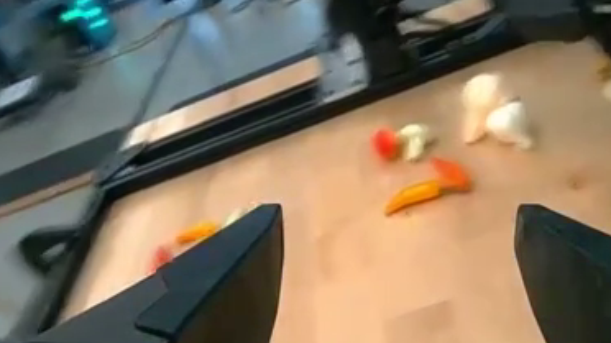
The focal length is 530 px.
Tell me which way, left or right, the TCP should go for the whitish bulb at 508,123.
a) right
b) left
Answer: a
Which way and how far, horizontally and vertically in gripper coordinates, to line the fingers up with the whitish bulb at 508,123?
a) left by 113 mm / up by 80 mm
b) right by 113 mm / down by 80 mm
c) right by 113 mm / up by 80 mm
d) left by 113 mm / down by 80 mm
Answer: b
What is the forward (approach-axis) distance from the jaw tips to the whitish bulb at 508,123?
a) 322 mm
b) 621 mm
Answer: a
